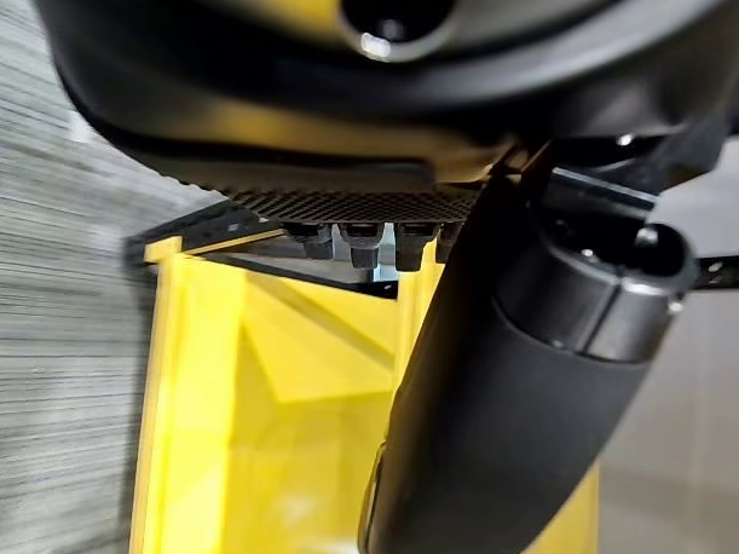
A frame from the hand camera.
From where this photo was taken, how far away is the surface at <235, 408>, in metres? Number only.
0.499
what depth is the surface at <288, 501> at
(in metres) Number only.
0.547
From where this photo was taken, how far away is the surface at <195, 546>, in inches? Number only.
18.0
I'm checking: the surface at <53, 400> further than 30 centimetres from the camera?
yes
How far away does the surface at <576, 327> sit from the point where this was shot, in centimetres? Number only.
5.6
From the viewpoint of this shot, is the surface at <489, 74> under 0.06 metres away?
yes
